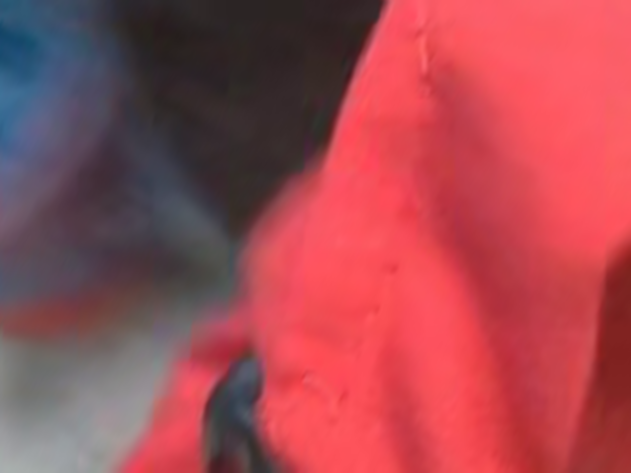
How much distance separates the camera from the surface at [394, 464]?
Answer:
Approximately 62 mm.
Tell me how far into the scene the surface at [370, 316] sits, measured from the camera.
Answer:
67 mm.
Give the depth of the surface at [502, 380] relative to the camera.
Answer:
About 65 mm from the camera.
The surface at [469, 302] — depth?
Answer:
Maybe 68 mm.
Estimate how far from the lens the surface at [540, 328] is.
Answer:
It's roughly 66 mm from the lens.
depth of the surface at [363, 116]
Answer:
I'd estimate 78 mm.
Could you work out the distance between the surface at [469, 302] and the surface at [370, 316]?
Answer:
Around 7 mm, point to point.
